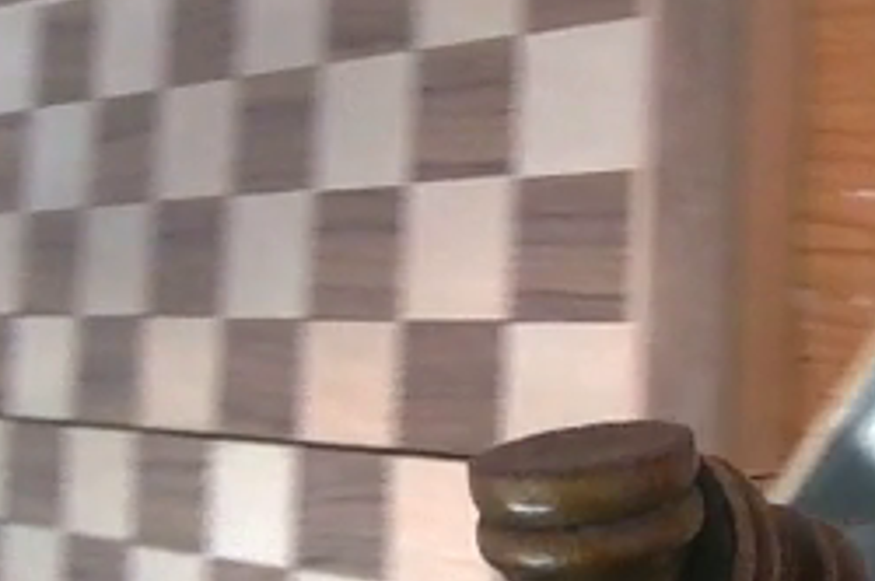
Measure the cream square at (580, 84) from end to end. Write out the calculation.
Real size ~ 2.9 cm
Opposite edges: (578, 28), (584, 168)
Size in the image = sqrt((584 - 578)**2 + (168 - 28)**2) = 140 px
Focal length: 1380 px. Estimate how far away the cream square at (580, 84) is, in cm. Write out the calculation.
Distance from the camera = focal length * real size / size in the image = 1380 * 2.9 / 140 = 28.6 cm
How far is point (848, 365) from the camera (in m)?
0.261
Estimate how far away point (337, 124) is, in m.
0.316
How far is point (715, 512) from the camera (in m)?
0.099
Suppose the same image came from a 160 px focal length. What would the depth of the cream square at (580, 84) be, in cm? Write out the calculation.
Distance from the camera = focal length * real size / size in the image = 160 * 2.9 / 140 = 3.3 cm
